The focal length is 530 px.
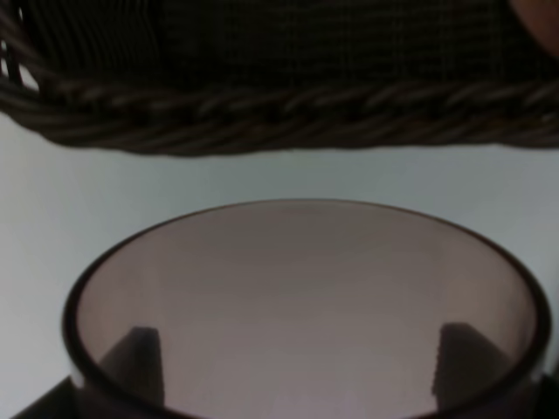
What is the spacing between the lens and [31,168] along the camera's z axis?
21.6cm

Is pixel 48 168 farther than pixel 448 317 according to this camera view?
Yes

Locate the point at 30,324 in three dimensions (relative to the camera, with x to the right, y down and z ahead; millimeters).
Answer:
(-104, 46, 220)

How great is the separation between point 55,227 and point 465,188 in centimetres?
17.5

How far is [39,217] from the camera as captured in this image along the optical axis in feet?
0.716

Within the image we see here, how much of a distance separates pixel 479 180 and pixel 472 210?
14mm

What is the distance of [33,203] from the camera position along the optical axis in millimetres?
218

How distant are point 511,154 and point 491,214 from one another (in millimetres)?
28

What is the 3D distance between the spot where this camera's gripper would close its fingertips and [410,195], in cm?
12.5

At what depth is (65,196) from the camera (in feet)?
0.719

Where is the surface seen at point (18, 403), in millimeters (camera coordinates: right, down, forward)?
(-110, 79, 221)

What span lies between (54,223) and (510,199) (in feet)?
0.640

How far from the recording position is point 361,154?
0.228 metres

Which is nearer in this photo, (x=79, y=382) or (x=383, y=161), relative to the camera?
(x=79, y=382)

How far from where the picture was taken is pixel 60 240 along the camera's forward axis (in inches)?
8.66

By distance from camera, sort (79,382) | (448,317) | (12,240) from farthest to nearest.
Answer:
(12,240) > (448,317) > (79,382)

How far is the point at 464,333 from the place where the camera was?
4.39 inches

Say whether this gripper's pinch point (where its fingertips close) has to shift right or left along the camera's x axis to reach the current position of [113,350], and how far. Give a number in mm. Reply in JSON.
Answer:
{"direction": "left", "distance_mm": 35}

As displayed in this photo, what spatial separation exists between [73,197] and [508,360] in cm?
17.9

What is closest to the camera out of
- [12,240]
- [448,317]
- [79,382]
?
[79,382]

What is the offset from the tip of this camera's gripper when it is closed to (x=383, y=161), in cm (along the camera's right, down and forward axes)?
(4.0, -5.2, 10.4)

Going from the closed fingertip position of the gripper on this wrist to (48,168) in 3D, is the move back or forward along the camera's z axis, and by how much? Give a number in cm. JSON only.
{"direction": "forward", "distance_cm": 9.4}

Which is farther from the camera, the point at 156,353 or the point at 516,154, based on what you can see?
the point at 516,154

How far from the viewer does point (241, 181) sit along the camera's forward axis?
0.227 meters

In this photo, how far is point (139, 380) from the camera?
0.335 feet

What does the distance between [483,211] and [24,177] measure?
194 mm

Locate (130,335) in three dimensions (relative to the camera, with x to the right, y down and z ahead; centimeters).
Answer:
(-2.9, 2.4, 10.2)
